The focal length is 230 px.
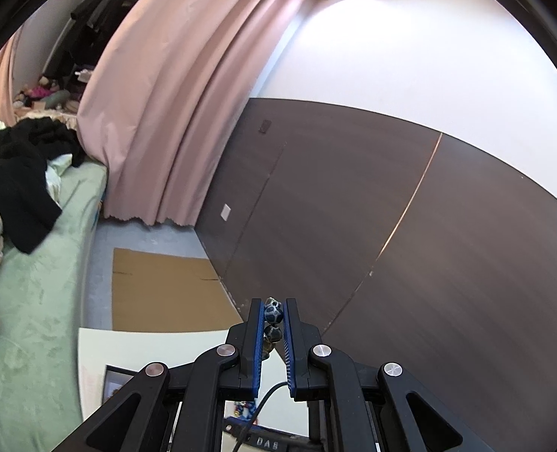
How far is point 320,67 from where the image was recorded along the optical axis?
1.115 metres

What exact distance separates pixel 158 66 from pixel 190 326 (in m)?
1.458

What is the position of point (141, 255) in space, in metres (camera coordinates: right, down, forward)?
(-0.832, 0.165, 1.231)

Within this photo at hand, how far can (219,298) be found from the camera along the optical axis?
4.096 feet

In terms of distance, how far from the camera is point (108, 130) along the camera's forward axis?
98.8 centimetres

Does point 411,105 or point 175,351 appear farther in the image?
point 411,105

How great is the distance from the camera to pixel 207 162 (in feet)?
5.170

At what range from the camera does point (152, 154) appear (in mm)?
1274

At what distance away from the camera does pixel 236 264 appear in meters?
1.291

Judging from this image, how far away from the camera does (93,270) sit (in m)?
0.901

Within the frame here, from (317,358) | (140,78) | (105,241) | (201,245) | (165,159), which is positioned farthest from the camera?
(201,245)

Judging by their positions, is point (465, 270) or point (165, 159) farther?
point (165, 159)

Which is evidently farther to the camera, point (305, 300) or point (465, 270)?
point (305, 300)

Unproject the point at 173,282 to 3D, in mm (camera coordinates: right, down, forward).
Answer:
(-587, 306, 1175)

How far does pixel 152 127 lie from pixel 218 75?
546 millimetres

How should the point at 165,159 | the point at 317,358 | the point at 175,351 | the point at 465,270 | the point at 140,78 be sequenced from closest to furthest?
the point at 317,358 → the point at 175,351 → the point at 465,270 → the point at 140,78 → the point at 165,159

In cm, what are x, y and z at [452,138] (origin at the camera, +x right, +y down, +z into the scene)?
(56.9, -30.0, 56.2)

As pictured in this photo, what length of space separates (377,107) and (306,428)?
107.5 centimetres

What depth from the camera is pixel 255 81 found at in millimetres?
1485

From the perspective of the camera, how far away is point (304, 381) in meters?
0.061

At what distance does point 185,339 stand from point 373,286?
0.583 metres

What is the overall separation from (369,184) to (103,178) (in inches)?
49.20

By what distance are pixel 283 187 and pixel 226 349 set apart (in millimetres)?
1073
